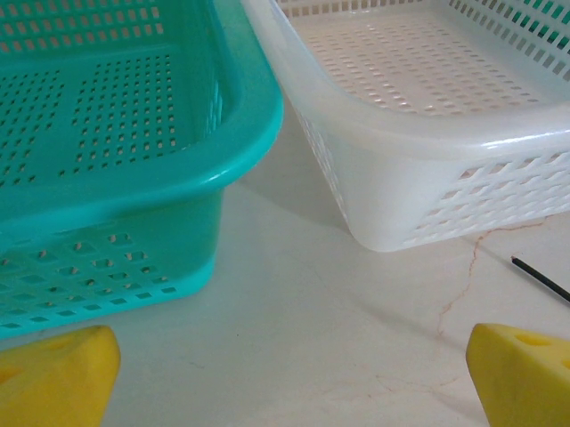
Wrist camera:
Quick one: is the gripper right or left of the white basket seen at (432, 104) in the frame?
Answer:
left
Which sideways direction should the gripper take to line up with the teal basket seen at (141, 104)?
Answer:
left
Determine whether a 11 centimetres forward translation of the gripper leaves the fingertips short of the point level with the white basket seen at (432, 104).
Answer:
yes
What's the vertical direction in the image for the gripper to approach the white basket seen at (432, 104)?
Answer:
up
